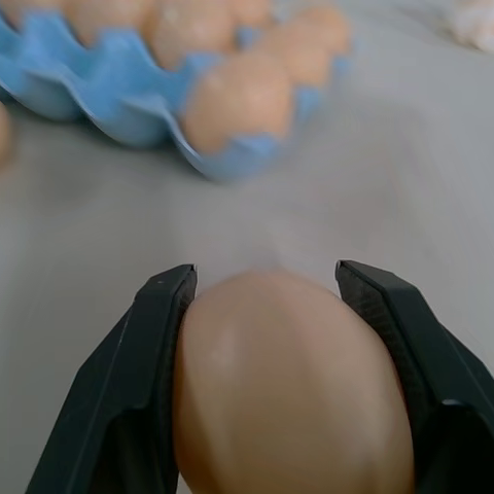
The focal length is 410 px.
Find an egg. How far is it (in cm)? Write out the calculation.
Location: (287, 403)
Edge pixels: (174, 382), (398, 382)
Apparent span = 398 - 174 = 224 px
Real span ≈ 3.6 cm
Depth = focal length × real span / apparent span = 410 × 3.6 / 224 = 6.6 cm
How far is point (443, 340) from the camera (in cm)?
6.6
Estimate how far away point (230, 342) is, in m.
0.066
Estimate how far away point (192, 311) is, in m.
0.076
